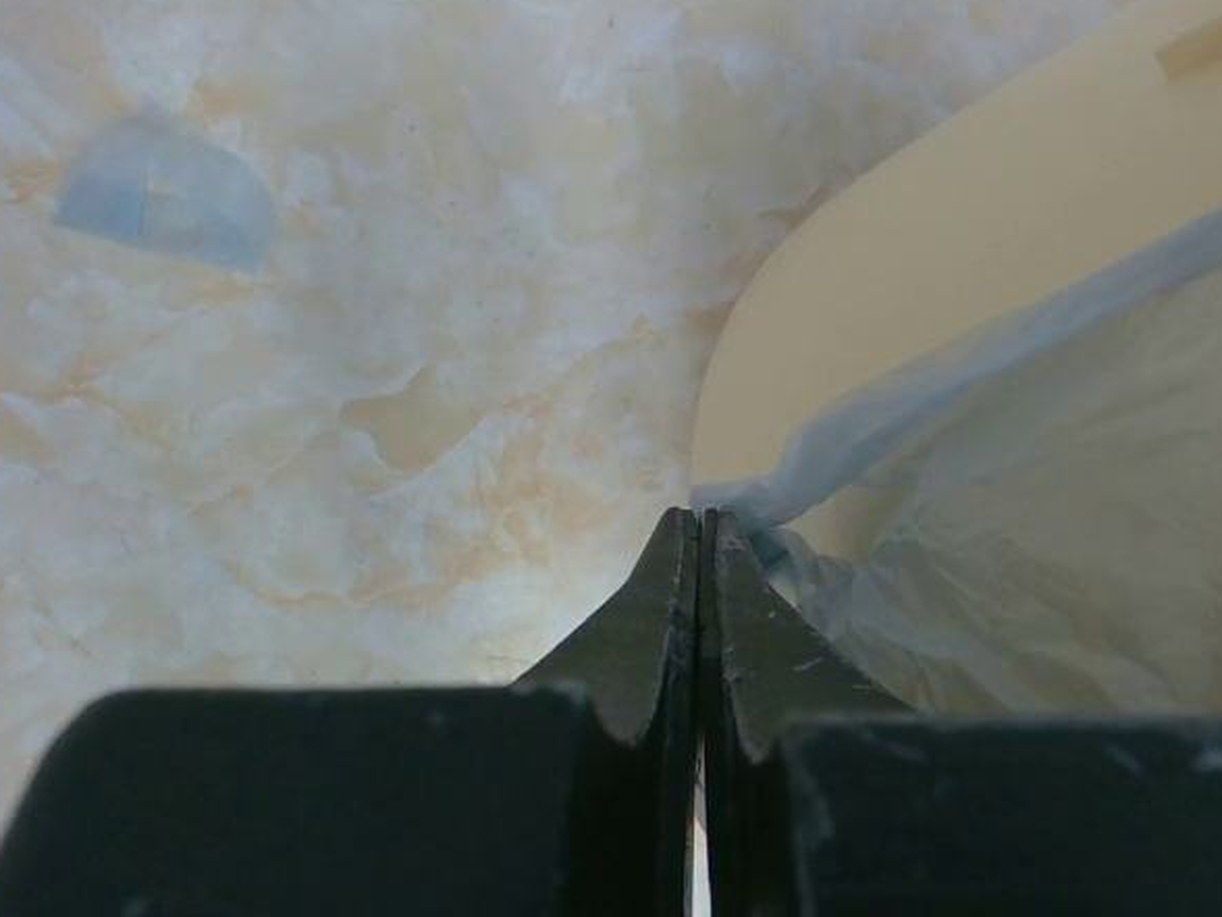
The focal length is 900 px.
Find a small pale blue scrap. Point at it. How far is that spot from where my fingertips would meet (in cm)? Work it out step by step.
Where the fingertips would meet: at (700, 535), depth ≈ 14.9 cm
Small pale blue scrap: at (163, 190), depth ≈ 26.1 cm
Ahead = object depth − fingertip depth = 26.1 − 14.9 = 11.2 cm
Right of the fingertips ≈ -15.8 cm
Down from the fingertips ≈ -8.6 cm
Straight-line distance = √(ahead² + right² + down²) = √(11.2² + (-15.8)² + (-8.6)²) = 21.2 cm
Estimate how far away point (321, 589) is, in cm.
27.7
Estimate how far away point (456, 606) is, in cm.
28.8
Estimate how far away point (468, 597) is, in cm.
28.9
